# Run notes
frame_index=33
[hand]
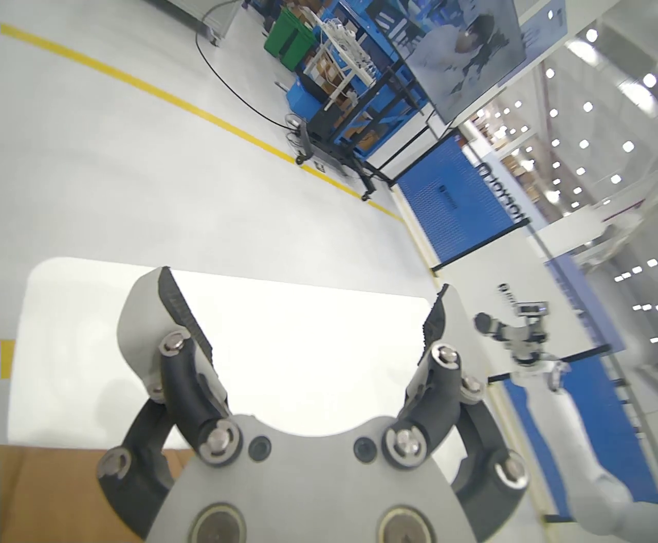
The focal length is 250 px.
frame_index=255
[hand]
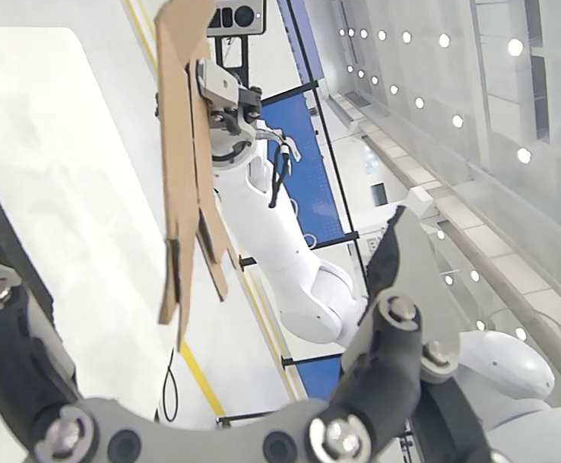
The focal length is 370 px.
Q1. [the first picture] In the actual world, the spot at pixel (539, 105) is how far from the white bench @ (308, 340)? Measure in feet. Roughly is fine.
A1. I get 20 ft.

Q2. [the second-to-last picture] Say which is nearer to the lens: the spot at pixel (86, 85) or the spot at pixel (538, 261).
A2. It looks like the spot at pixel (86, 85) is nearer.

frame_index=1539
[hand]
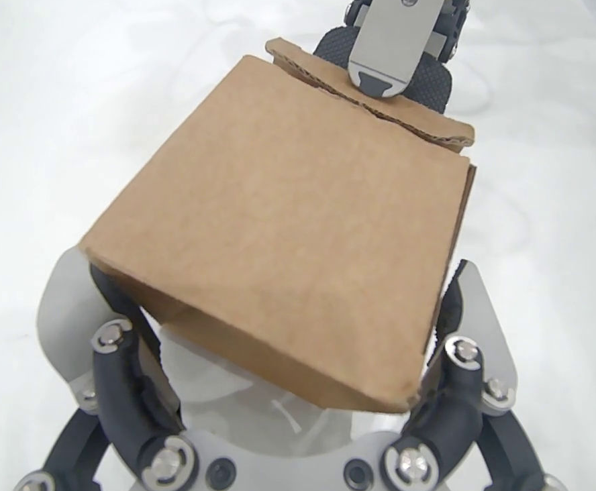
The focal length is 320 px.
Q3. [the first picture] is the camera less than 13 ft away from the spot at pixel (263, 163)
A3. yes

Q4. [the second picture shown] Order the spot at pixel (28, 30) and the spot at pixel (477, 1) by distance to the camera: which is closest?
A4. The spot at pixel (28, 30), I think.

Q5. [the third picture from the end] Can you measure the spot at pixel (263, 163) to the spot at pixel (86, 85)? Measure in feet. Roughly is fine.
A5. Estimated: 3 ft.

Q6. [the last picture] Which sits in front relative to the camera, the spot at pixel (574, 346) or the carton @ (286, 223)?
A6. It looks like the carton @ (286, 223) is nearer.

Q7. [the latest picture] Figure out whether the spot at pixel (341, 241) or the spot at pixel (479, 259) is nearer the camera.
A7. That would be the spot at pixel (341, 241).

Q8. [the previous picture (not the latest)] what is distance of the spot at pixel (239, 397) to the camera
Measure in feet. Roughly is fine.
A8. Looks like 9 ft.

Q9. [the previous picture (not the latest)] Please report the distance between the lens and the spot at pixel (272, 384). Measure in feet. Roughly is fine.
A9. I'd say 12 ft.

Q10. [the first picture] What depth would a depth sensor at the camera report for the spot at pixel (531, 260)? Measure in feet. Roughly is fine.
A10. Maybe 8 ft.

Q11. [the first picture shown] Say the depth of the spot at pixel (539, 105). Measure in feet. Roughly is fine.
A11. Around 13 ft.

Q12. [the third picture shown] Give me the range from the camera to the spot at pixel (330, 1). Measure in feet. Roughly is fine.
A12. Depth: 1 ft.

